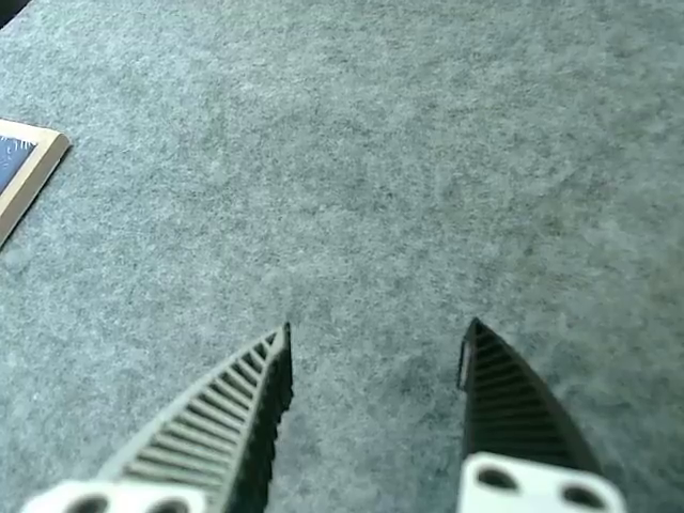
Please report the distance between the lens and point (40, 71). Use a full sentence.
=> From the lens, point (40, 71) is about 25 centimeters away.
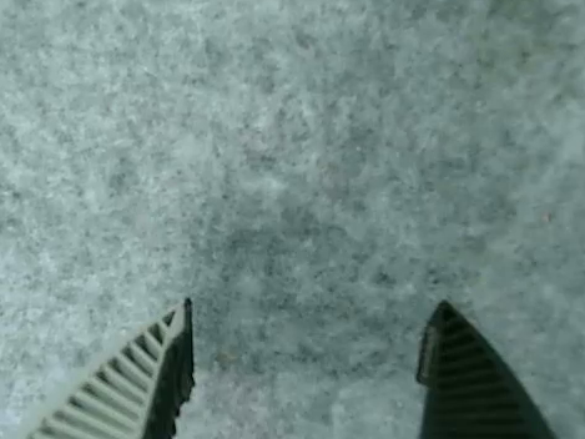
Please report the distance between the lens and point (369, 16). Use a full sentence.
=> From the lens, point (369, 16) is about 12 centimeters away.
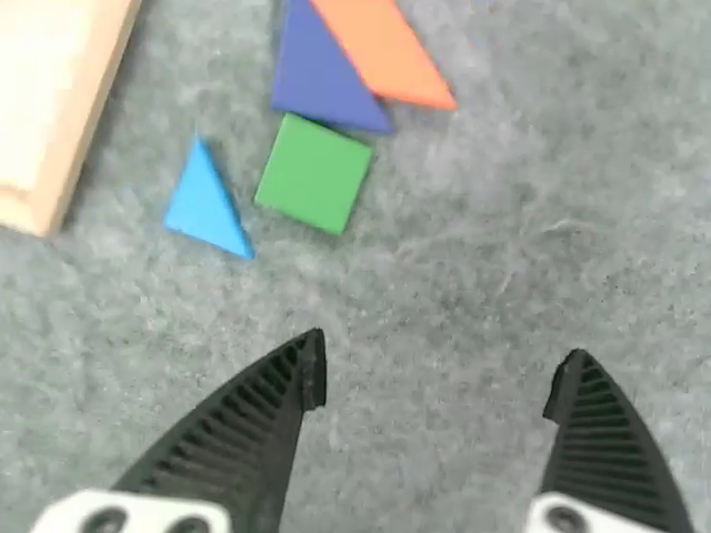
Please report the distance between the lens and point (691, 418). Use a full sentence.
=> From the lens, point (691, 418) is about 23 centimeters away.
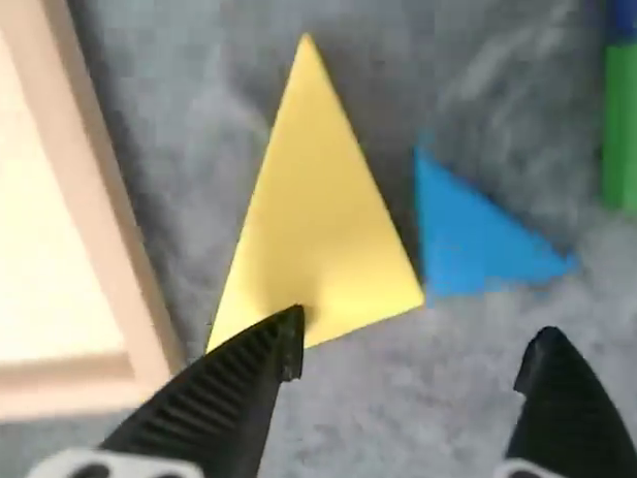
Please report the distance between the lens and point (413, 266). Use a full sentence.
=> From the lens, point (413, 266) is about 12 centimeters away.
